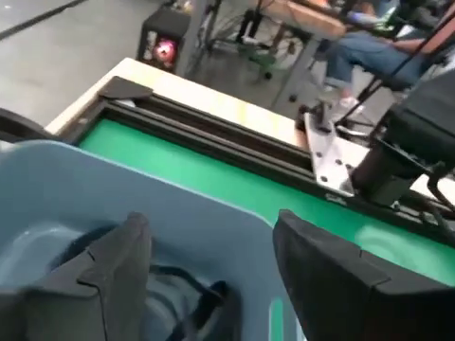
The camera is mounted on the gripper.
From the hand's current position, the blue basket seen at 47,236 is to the left.
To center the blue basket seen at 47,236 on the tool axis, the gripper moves 4.6 in to the left and 2.8 in down.
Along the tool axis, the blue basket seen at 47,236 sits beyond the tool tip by 4.3 in.
